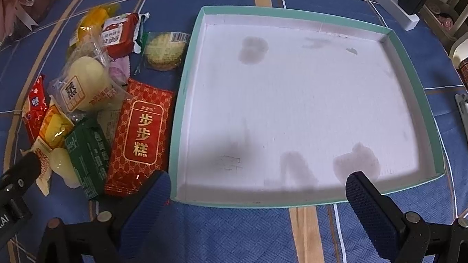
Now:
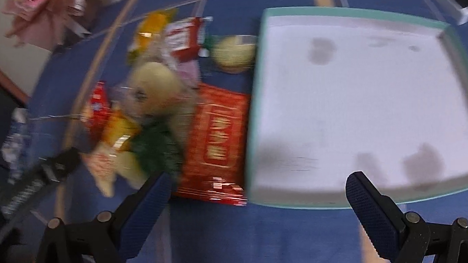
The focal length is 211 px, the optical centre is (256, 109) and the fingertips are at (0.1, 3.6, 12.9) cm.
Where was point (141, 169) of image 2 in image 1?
[71, 166]
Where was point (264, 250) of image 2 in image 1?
[192, 250]
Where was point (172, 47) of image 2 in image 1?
[107, 42]
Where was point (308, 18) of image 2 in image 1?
[243, 18]
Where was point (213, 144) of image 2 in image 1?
[137, 141]
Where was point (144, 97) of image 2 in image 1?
[74, 91]
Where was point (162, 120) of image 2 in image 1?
[92, 116]
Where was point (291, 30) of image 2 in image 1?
[224, 28]
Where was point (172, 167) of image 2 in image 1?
[101, 164]
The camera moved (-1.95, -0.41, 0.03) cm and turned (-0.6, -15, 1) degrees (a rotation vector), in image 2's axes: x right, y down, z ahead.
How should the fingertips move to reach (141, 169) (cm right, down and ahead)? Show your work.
In image 1: (71, 166)
Lens distortion: too large to triangulate
Estimated depth ≈ 18.2 cm
Right of the camera ≈ -11.5 cm
Down from the camera ≈ 6.0 cm
From the fingertips = (right, down, depth) − fingertips = (-11.5, 6.0, 18.2) − (0.1, 3.6, 12.9) = (-11.6, 2.4, 5.3) cm
Between the fingers? no
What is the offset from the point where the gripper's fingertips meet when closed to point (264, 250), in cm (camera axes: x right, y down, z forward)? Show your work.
In image 1: (192, 250)
Lens distortion: too large to triangulate
Estimated depth ≈ 15.4 cm
Right of the camera ≈ 0.7 cm
Down from the camera ≈ 12.3 cm
From the fingertips = (right, down, depth) − fingertips = (0.7, 12.3, 15.4) − (0.1, 3.6, 12.9) = (0.6, 8.7, 2.5) cm
Between the fingers? no
